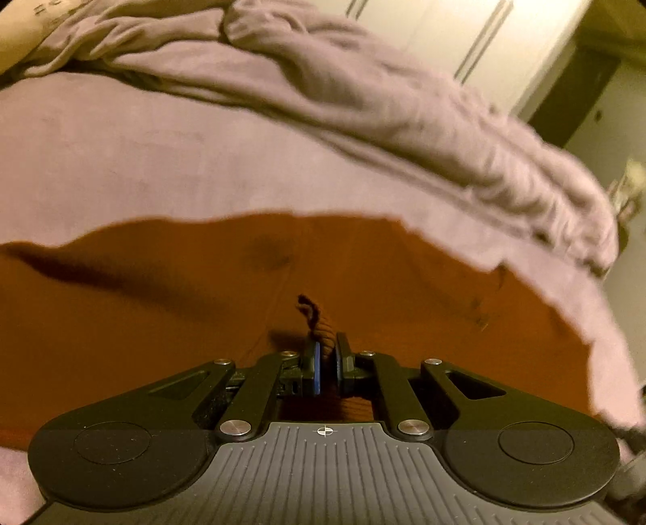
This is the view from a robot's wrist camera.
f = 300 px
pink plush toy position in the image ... not in the image
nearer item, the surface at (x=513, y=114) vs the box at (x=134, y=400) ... not in view
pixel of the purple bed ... (x=121, y=162)
